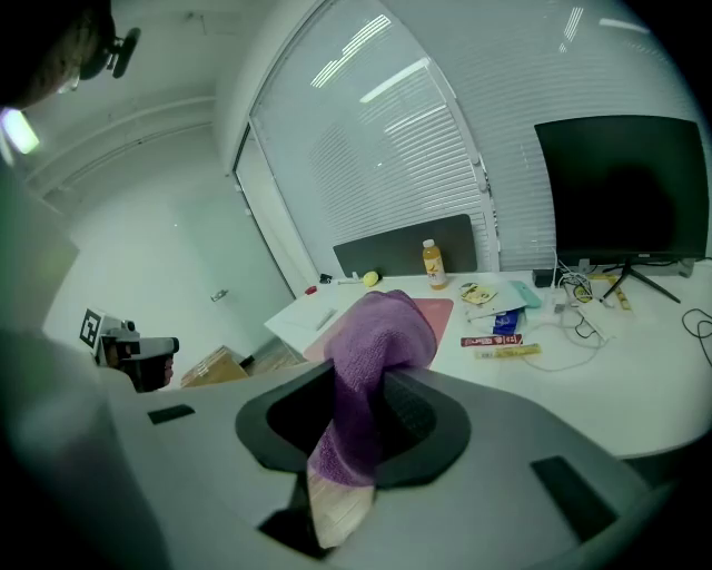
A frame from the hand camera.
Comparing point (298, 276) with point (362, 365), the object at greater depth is point (298, 276).
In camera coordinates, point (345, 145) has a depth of 676 millimeters.
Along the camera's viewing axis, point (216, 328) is 1683 millimeters out.
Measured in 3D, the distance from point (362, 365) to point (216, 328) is 2422 millimeters.
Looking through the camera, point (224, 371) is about 1468 millimeters away.
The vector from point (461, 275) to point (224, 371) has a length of 2339 millimeters.
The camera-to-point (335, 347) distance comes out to 99 millimeters.
